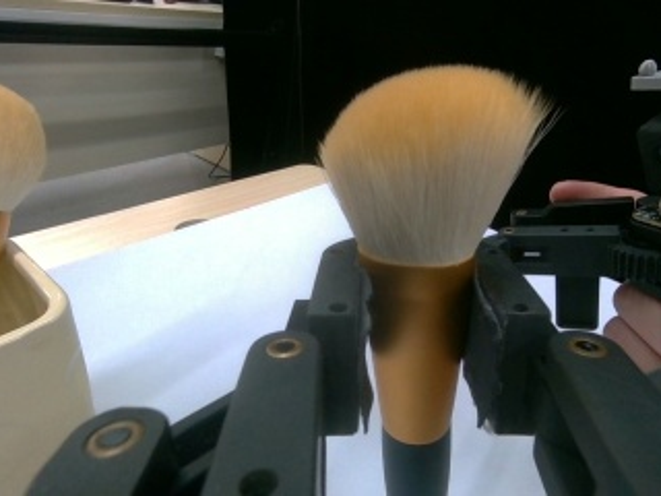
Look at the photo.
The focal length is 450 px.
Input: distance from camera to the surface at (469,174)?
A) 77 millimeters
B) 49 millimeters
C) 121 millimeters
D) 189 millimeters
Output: A) 77 millimeters
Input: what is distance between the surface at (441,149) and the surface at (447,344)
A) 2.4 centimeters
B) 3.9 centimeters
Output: B) 3.9 centimeters
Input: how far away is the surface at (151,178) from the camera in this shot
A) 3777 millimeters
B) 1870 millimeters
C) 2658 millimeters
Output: B) 1870 millimeters
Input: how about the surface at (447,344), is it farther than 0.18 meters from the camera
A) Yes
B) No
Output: B) No
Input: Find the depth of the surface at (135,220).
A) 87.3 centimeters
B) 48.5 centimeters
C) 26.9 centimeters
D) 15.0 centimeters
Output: B) 48.5 centimeters
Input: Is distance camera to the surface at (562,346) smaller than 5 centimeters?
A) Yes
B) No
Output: B) No
